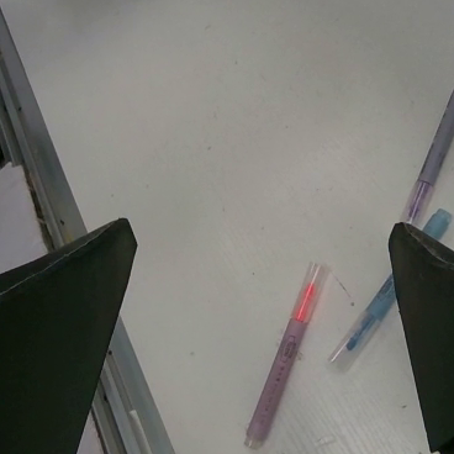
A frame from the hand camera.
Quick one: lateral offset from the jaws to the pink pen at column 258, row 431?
0.8 cm left

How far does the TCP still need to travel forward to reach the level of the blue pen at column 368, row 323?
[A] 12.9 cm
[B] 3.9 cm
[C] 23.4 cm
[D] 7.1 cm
B

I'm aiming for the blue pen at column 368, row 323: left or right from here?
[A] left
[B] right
B

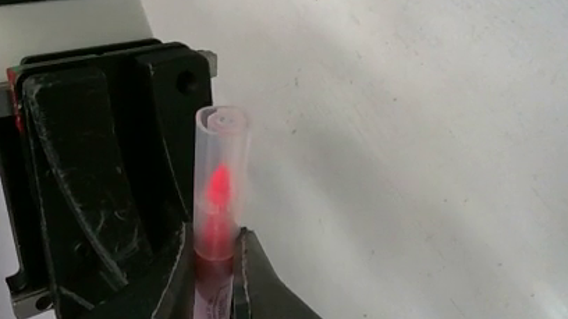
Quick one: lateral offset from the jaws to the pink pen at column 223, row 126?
0.2 cm right

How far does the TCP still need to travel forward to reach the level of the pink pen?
0.6 cm

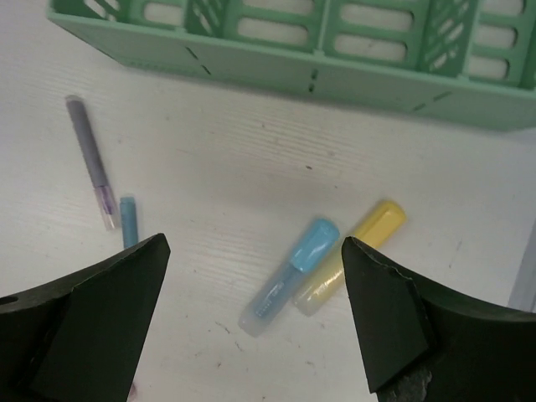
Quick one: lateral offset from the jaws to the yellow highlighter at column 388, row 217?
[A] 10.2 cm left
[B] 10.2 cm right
B

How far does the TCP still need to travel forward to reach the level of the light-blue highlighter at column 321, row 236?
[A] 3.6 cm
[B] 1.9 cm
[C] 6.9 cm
C

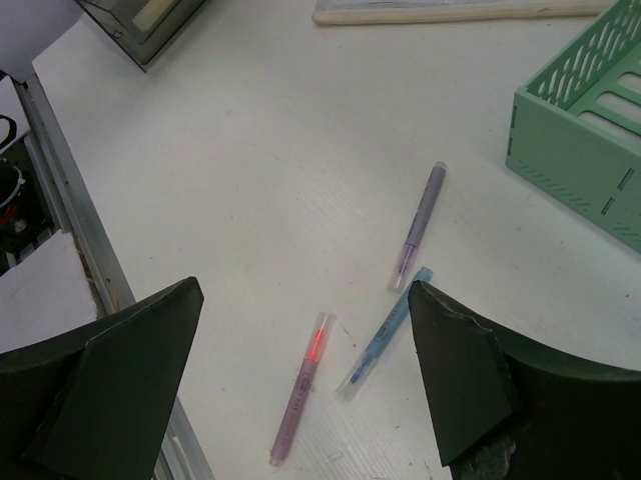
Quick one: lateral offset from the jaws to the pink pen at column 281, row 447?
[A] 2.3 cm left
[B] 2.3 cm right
A

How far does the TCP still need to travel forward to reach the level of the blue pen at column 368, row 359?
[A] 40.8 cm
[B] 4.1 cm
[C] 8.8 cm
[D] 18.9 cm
B

